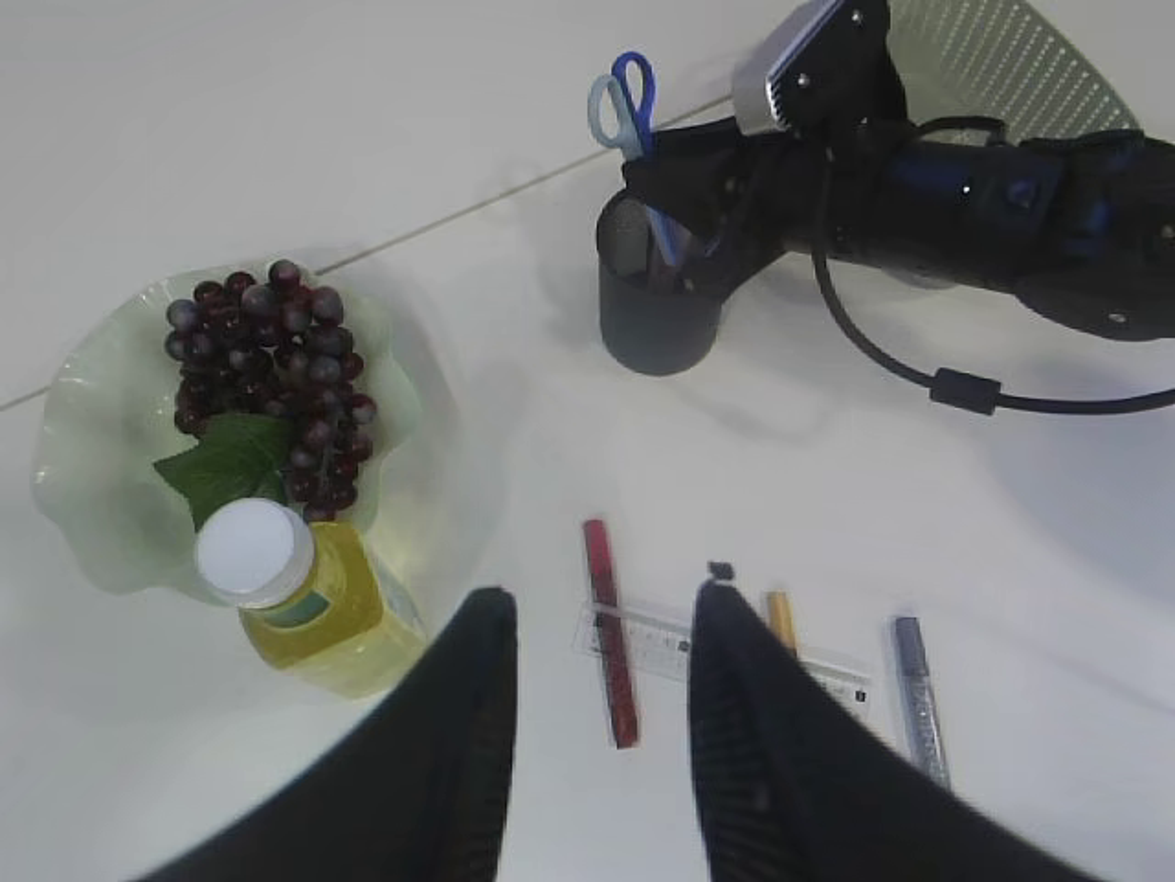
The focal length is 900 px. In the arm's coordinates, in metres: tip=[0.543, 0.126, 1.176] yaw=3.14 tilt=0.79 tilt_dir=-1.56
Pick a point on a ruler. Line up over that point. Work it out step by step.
Ruler: pixel (658, 644)
Spot straight below the gripper: (606, 776)
Error right in the image ≈ 0.030 m
Error up in the image ≈ 0.071 m
Image right, in the arm's axes = (cos(yaw), sin(yaw)) = (cos(3.14), sin(3.14)) = (-1.000, 0.002)
Image up, in the arm's axes = (-sin(yaw), cos(yaw)) = (-0.002, -1.000)
Move = error right × image right + error up × image up = 0.030 × (-1.000, 0.002) + 0.071 × (-0.002, -1.000) = (-0.030, -0.071) m
New position = tip + move = (0.543, 0.126) + (-0.030, -0.071) = (0.513, 0.055) m
Distance to move = √((-0.030)² + (-0.071)²) = 0.077 m
Lined up before the move (within 0.02 m)? 0.077 ≥ 0.02, so no
